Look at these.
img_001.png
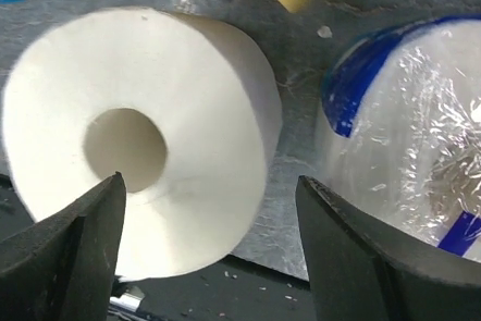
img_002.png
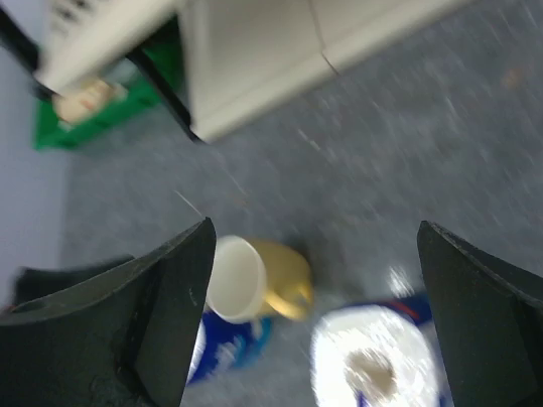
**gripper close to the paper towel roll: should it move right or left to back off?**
left

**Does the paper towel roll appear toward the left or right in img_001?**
left

